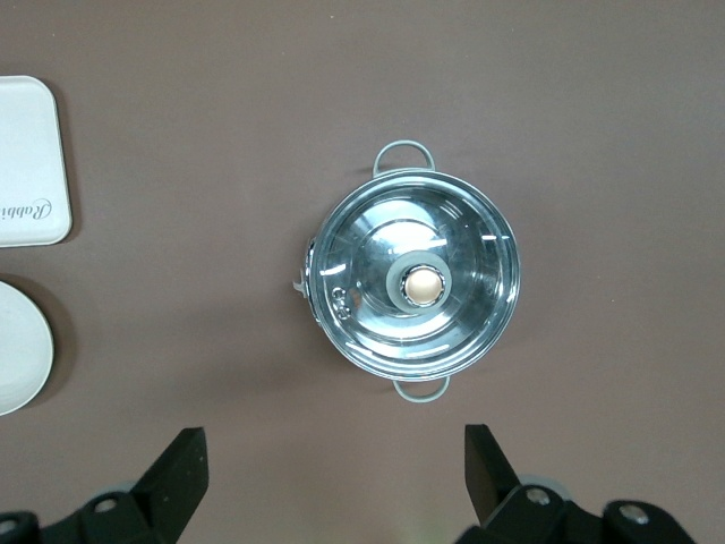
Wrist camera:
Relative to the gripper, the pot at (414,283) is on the right.
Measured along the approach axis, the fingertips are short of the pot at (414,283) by 28 centimeters.
